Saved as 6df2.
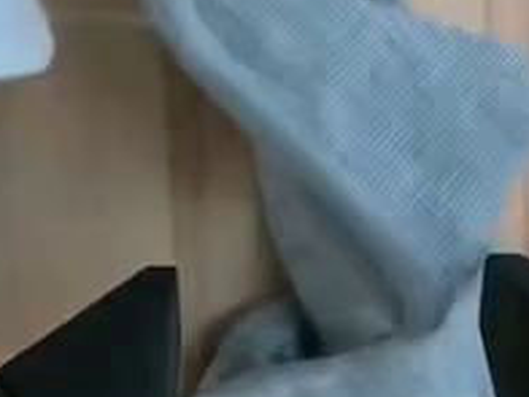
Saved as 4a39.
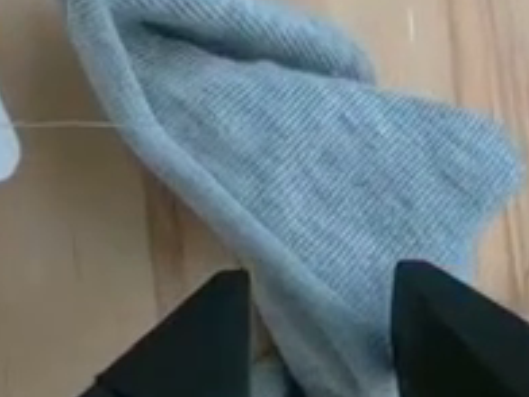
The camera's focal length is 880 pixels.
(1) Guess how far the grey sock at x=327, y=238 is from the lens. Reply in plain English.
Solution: 11.5 cm or so.
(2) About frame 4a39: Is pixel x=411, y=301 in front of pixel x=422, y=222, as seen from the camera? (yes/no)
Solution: yes
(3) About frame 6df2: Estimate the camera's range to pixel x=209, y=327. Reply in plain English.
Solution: The depth is 13.7 cm.
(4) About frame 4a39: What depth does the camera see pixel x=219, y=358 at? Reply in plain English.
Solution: It's roughly 7.7 cm from the lens.
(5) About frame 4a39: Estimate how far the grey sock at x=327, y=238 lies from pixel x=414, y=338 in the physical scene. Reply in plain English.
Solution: Around 2.5 cm, point to point.
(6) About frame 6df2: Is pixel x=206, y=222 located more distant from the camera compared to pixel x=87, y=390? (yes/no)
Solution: yes
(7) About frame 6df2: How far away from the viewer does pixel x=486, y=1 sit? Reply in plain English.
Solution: 17.9 cm.
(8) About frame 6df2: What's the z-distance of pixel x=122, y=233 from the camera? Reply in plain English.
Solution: Pixel x=122, y=233 sits about 12.8 cm away.
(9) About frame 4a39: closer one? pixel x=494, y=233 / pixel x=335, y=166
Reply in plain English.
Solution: That would be pixel x=335, y=166.
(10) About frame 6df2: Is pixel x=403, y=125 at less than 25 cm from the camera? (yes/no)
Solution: yes
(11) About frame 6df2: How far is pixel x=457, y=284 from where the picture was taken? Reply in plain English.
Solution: The camera is 11.1 cm from pixel x=457, y=284.
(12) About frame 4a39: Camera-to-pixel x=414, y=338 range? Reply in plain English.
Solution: About 9.3 cm.
